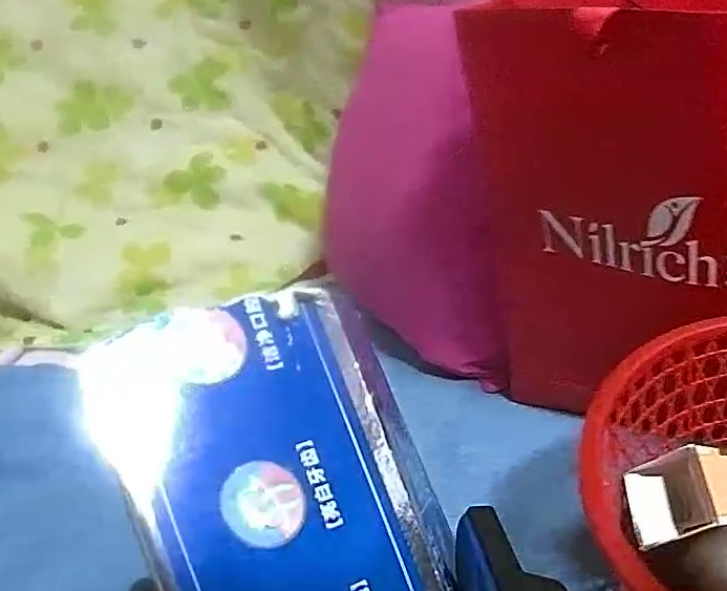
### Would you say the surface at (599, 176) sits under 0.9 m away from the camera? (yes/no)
yes

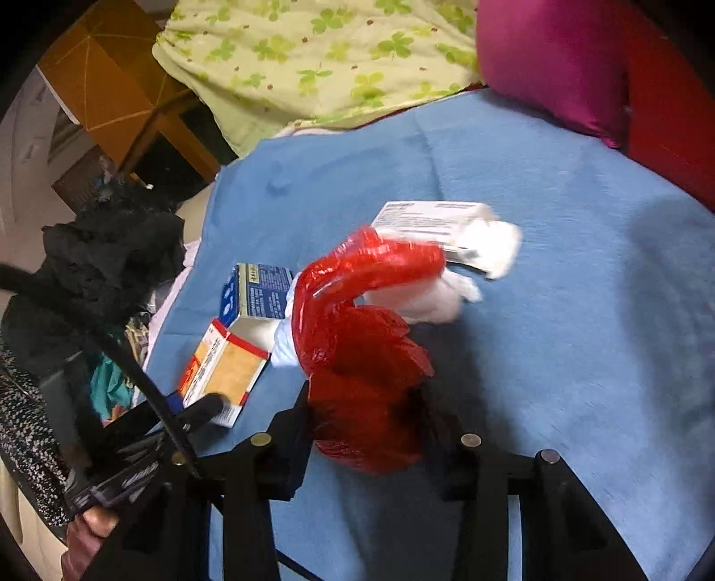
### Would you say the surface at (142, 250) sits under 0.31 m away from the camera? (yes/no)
no

